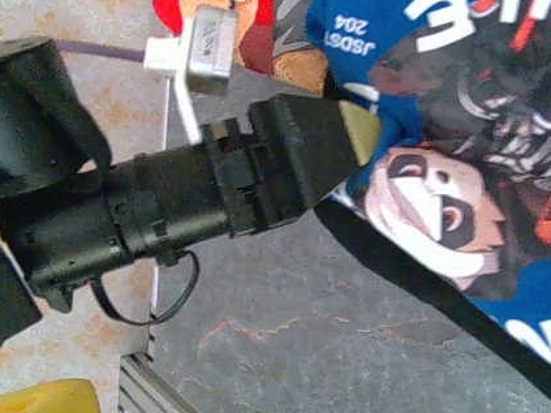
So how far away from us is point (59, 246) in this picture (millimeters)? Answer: That's 229 millimeters.
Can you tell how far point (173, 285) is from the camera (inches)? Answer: The depth is 23.1 inches.
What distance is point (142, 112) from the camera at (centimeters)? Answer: I'd say 65.1 centimeters.
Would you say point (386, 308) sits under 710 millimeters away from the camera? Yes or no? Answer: yes
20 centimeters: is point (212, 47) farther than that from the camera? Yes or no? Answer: yes
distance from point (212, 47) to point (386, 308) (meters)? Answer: That's roughly 0.204 meters.
